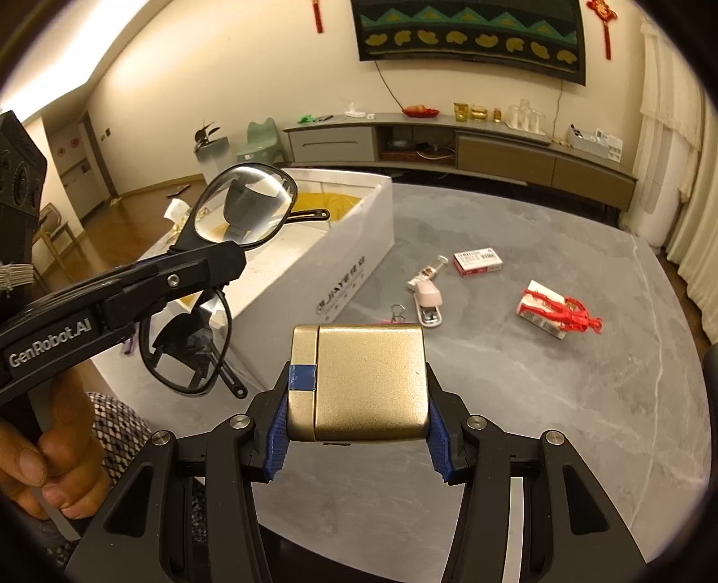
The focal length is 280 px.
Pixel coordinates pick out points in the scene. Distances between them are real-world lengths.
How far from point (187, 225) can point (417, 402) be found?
0.14m

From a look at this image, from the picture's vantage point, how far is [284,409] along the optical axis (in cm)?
9.0

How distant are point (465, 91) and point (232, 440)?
1.95 m

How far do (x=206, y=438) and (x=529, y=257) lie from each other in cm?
48.4

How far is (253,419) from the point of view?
78mm

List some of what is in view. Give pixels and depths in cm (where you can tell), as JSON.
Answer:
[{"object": "glasses", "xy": [242, 215]}, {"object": "small carton", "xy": [546, 324], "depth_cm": 28.7}, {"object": "table", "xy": [539, 404], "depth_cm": 23.3}, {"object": "red-and-white box", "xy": [478, 261], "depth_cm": 38.0}, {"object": "pink stapler", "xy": [429, 298], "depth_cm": 30.9}, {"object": "gold square case", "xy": [359, 381], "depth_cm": 9.6}]

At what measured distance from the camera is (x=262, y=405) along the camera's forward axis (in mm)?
88

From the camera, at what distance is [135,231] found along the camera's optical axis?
203.6 cm

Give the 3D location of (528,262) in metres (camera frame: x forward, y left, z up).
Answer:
(0.389, -0.284, 0.057)

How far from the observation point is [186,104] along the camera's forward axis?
6.393 feet

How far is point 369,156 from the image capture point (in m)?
1.57

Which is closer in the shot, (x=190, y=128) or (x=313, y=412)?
(x=313, y=412)

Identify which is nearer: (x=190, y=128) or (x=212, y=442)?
(x=212, y=442)

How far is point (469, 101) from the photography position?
4.359 ft

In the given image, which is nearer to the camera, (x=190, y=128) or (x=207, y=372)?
(x=207, y=372)

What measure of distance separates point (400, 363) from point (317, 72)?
2.17 meters

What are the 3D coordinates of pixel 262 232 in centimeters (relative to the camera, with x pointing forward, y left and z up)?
(13.4, 4.7, 3.3)

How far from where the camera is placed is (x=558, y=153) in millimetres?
1047
